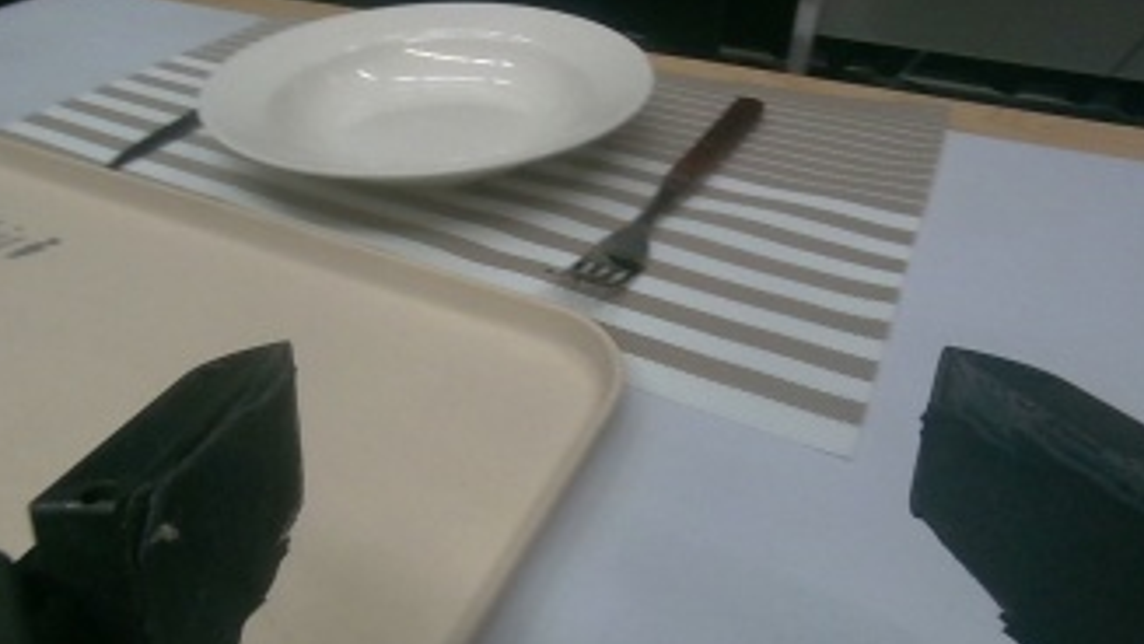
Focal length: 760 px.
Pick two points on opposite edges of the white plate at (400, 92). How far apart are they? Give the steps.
Real span ≈ 20.6 cm
Edges: (204, 92), (648, 92)
Apparent span = 648 - 204 = 444 px
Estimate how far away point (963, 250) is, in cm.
30.1
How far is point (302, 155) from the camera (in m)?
0.327
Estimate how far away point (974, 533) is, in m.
0.083
